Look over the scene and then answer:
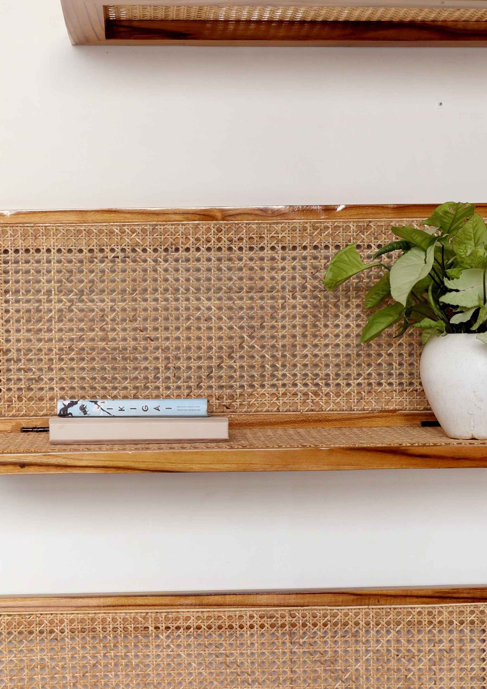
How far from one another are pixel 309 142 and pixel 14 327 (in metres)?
0.49

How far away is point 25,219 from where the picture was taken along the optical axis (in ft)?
4.24

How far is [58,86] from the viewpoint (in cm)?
132

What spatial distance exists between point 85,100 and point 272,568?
0.72 m

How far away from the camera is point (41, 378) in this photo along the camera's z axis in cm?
131

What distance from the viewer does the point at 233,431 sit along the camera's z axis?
4.27 ft

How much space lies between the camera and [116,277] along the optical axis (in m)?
1.31

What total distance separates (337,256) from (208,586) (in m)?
0.51

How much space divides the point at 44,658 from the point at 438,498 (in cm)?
61

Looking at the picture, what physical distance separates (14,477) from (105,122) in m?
0.52

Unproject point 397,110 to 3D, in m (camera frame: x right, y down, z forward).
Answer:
(0.22, -0.34, 1.37)

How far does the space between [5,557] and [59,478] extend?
0.14 metres

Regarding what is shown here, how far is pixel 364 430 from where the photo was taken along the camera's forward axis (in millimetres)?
1304

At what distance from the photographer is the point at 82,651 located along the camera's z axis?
1.32 m

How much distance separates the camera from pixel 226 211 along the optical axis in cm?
132

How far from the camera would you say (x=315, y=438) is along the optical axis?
1229 millimetres

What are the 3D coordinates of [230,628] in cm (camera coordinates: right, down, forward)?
(-2, 41, 133)

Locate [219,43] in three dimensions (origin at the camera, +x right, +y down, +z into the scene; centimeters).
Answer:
(-3, -42, 133)
